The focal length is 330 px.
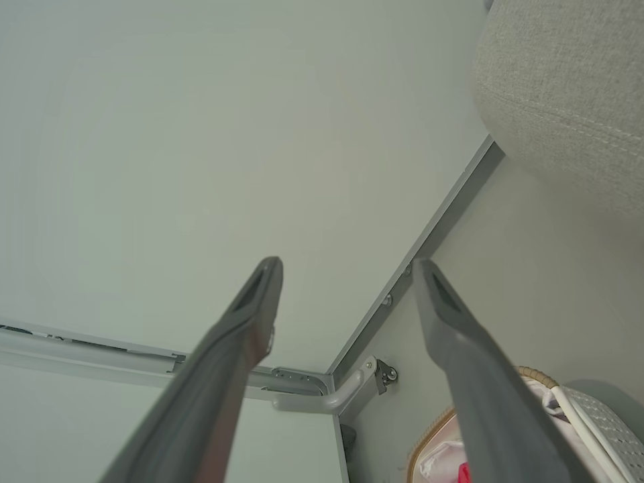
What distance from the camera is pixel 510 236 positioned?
23.87 inches

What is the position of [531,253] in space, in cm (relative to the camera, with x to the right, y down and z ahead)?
(36.5, 2.2, 55.3)

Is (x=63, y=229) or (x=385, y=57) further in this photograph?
(x=63, y=229)

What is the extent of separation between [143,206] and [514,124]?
615 millimetres

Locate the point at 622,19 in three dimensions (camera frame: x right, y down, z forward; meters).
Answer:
(0.164, -0.122, 0.164)

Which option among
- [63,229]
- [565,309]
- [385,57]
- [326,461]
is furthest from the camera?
[326,461]

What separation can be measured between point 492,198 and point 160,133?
650 mm

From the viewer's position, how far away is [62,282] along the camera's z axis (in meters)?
0.696

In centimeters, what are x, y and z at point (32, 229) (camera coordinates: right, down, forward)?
(-54.6, -2.2, 62.3)

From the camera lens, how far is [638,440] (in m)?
0.319

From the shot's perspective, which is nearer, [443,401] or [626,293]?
[626,293]

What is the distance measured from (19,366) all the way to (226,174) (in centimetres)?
57.7

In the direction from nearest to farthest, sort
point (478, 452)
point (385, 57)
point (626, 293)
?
point (478, 452) < point (626, 293) < point (385, 57)

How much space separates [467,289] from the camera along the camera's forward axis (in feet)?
2.182

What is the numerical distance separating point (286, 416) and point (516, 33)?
833 mm

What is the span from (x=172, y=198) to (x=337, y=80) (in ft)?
1.214

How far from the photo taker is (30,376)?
65.5cm

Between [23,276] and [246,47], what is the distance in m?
0.641

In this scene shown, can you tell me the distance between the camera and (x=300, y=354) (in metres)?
0.911

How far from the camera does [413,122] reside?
0.603m

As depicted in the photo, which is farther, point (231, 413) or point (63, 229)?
point (63, 229)

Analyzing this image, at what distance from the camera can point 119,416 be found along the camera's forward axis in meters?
0.658

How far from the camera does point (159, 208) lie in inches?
25.01
